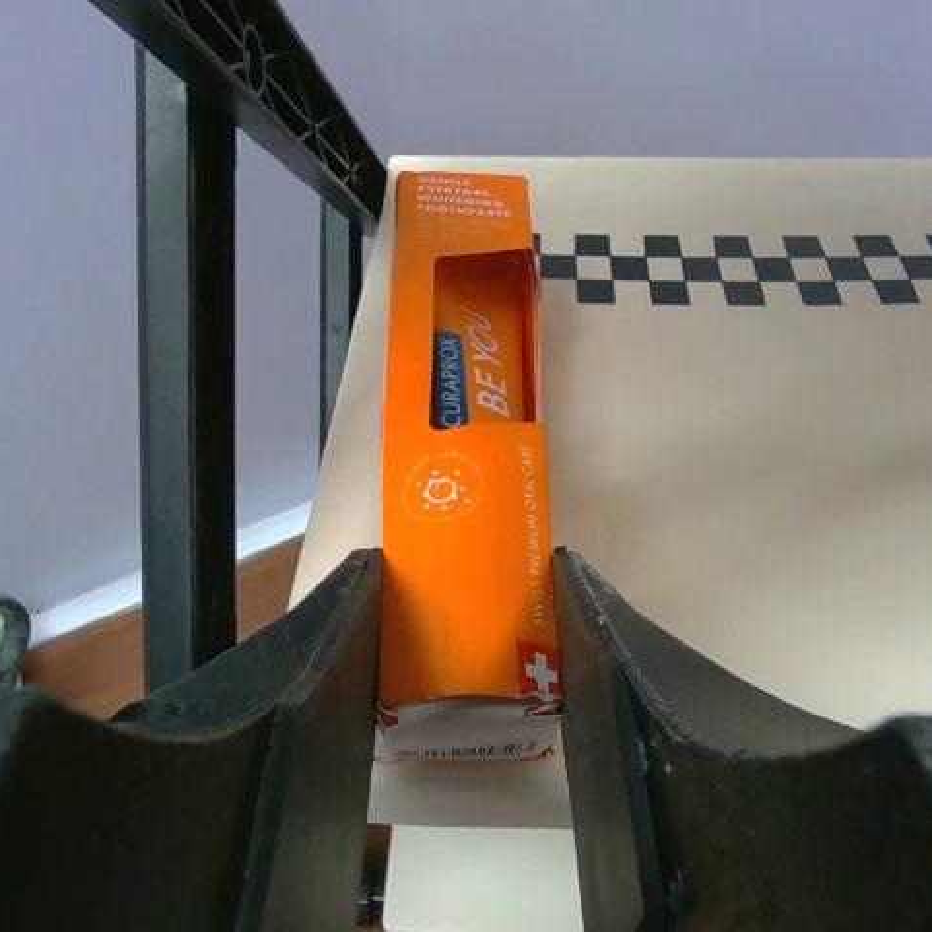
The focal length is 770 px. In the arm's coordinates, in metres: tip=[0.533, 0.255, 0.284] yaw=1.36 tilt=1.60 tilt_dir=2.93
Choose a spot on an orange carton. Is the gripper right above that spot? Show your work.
Orange carton: at (465, 525)
Where the gripper would land: (468, 569)
Offset right in the picture: about -0.001 m
Offset up in the picture: about 0.003 m
Picture right, in the arm's axes = (cos(yaw), sin(yaw)) = (cos(1.36), sin(1.36)) = (0.209, 0.978)
Picture up, in the arm's axes = (-sin(yaw), cos(yaw)) = (-0.978, 0.209)
Move = offset right * picture right + offset up * picture up = -0.001 * (0.209, 0.978) + 0.003 * (-0.978, 0.209) = (-0.003, 0.000) m
Goal = tip + move = (0.533, 0.255) + (-0.003, 0.000) = (0.530, 0.255) m
Distance to move = sqrt((-0.003)^2 + 0.000^2) = 0.003 m
Lined up (within 0.02 m)? 0.003 < 0.02, so yes
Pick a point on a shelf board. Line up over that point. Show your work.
Shelf board: at (773, 447)
Where the gripper would land: (468, 569)
Offset right in the picture: about 0.081 m
Offset up in the picture: about 0.059 m
Picture right, in the arm's axes = (cos(yaw), sin(yaw)) = (cos(1.36), sin(1.36)) = (0.209, 0.978)
Picture up, in the arm's axes = (-sin(yaw), cos(yaw)) = (-0.978, 0.209)
Move = offset right * picture right + offset up * picture up = 0.081 * (0.209, 0.978) + 0.059 * (-0.978, 0.209) = (-0.041, 0.092) m
Goal = tip + move = (0.533, 0.255) + (-0.041, 0.092) = (0.492, 0.347) m
Distance to move = sqrt((-0.041)^2 + 0.092^2) = 0.101 m
Already lined up (within 0.02 m)? 0.101 >= 0.02, so no
